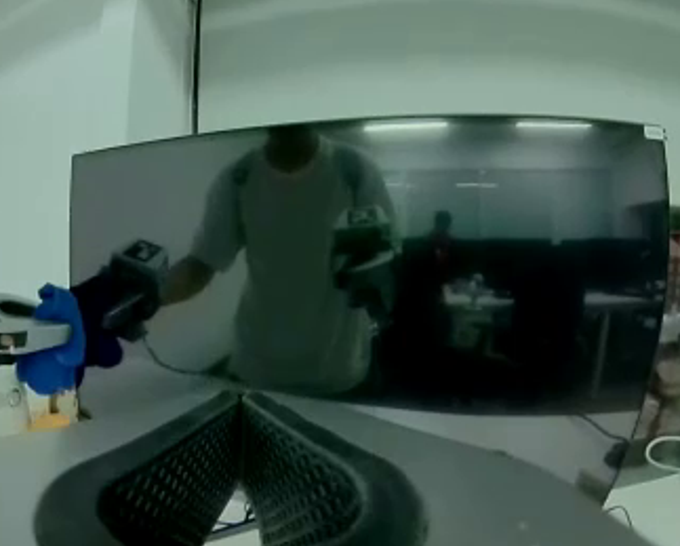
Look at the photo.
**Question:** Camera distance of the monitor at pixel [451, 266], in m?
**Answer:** 0.256 metres.

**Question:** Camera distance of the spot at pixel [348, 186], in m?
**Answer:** 0.256 metres.

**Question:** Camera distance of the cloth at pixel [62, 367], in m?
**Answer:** 0.274 metres.

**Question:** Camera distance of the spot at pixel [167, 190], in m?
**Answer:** 0.272 metres.

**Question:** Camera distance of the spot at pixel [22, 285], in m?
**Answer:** 0.529 metres.

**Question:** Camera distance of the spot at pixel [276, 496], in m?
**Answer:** 0.087 metres.

